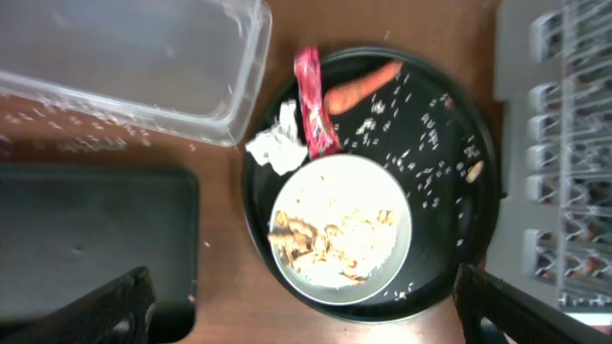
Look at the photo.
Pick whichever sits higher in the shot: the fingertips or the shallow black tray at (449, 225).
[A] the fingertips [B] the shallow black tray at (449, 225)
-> [B]
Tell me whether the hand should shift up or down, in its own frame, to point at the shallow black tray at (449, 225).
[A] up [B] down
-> [B]
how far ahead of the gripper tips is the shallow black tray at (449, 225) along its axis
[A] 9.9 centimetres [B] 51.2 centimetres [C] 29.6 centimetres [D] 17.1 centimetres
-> [C]
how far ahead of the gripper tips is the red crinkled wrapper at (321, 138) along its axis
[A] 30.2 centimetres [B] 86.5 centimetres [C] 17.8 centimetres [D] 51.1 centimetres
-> [A]
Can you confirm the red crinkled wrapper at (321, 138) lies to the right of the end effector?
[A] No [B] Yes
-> [B]
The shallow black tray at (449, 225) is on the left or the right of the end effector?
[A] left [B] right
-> [B]
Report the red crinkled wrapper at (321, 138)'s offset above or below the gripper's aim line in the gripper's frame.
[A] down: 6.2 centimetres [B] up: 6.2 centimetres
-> [A]
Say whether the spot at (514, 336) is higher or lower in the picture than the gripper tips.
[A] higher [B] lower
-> [B]
